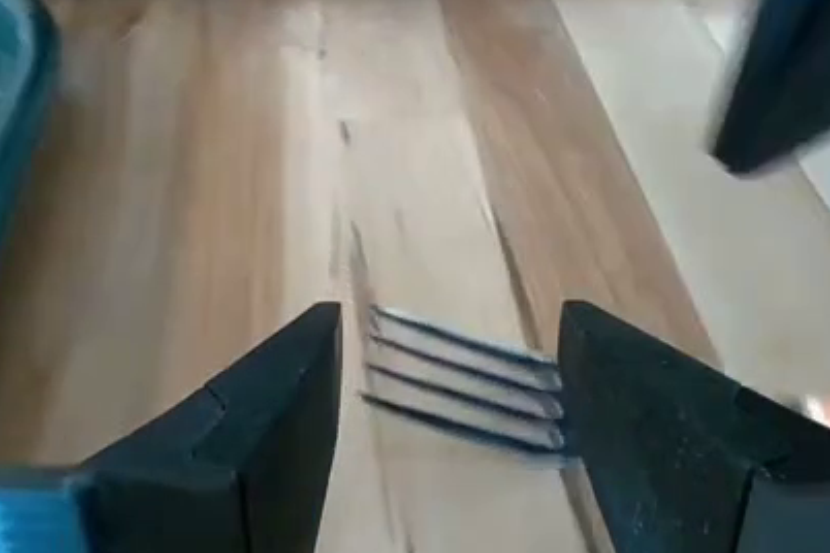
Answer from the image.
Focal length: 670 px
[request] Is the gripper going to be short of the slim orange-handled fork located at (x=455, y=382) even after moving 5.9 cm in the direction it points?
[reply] No.
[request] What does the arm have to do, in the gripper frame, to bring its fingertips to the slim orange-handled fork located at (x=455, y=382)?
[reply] Right: 0.2 cm, down: 2.9 cm, forward: 3.1 cm.
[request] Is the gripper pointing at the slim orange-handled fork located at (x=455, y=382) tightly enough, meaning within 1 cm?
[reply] No.
